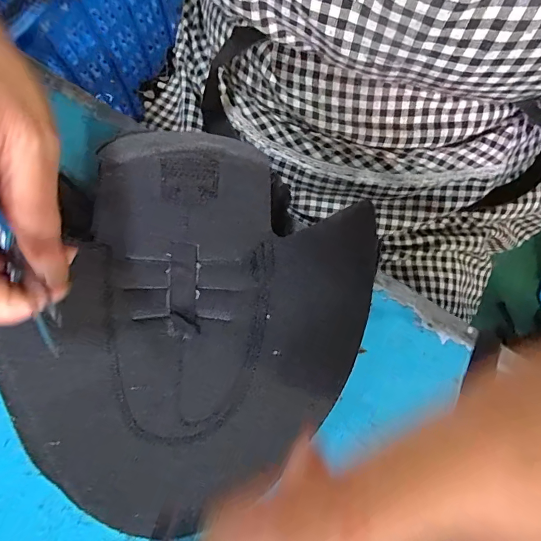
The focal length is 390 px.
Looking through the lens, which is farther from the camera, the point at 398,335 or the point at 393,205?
the point at 393,205

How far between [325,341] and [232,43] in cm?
22.6

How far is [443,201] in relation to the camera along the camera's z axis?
1.073 feet

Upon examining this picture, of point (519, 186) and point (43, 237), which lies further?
point (519, 186)

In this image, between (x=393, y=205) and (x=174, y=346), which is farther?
(x=393, y=205)

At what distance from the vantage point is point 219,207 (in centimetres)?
20.5

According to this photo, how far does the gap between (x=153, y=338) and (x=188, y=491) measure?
0.069m

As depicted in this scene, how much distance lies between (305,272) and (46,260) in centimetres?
11.6

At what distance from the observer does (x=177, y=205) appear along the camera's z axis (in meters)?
0.203

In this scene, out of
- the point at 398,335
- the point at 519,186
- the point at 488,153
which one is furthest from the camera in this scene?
the point at 519,186

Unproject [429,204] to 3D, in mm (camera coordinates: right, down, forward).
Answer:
(138, -58, 331)

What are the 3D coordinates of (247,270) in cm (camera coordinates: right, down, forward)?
(-1.1, -0.1, 20.2)

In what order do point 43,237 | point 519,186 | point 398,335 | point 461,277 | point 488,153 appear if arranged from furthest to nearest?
point 461,277
point 519,186
point 488,153
point 398,335
point 43,237

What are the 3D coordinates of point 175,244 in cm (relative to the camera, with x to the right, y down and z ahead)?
(-4.9, -1.4, 20.2)

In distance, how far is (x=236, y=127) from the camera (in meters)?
0.329

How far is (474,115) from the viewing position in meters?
0.266

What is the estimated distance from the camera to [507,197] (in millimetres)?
338

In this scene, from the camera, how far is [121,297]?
0.656ft

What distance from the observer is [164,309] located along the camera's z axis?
0.652ft

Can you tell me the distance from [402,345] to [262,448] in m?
0.103

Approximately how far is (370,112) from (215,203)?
0.141 metres

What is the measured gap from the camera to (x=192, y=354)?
7.70 inches

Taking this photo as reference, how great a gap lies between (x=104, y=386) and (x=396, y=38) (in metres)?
0.221
